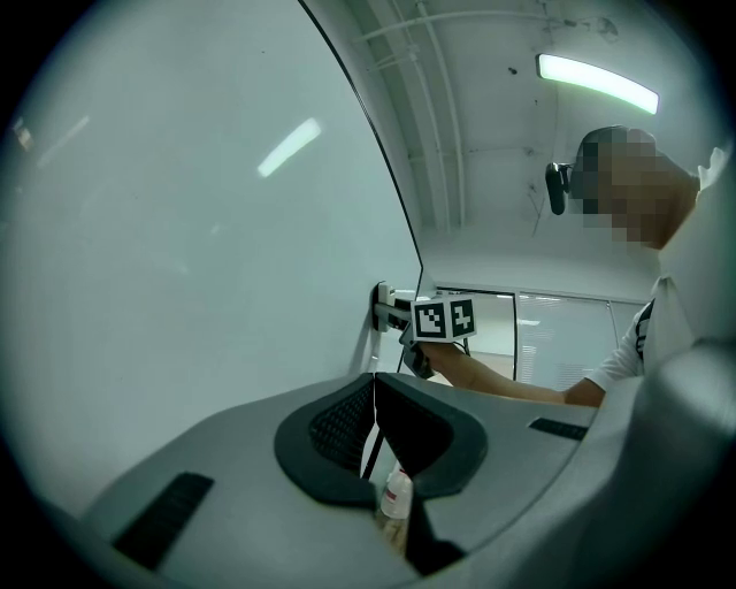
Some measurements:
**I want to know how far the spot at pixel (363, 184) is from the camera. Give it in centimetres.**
Somewhere near 33.6cm.

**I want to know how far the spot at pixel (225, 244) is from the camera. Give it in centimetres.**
Somewhere near 13.7cm.

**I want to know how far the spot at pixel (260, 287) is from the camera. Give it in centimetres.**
Somewhere near 17.2cm.

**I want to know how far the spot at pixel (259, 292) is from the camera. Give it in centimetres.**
Somewhere near 17.1cm.

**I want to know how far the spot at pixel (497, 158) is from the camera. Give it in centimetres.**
Somewhere near 144.0cm.

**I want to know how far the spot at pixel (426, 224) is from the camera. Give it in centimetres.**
Somewhere near 255.1cm.

